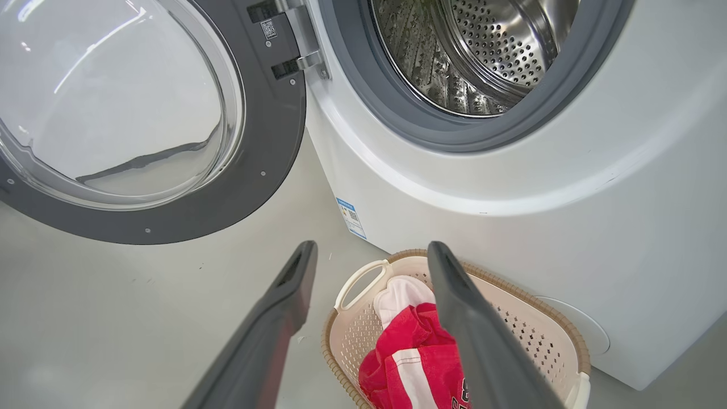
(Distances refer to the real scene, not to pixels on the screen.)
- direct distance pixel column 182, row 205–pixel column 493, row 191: 489 millimetres
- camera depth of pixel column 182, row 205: 466 millimetres
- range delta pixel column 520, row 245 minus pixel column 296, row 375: -184 millimetres
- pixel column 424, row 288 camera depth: 465 millimetres
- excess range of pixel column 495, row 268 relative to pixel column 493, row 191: 60 millimetres
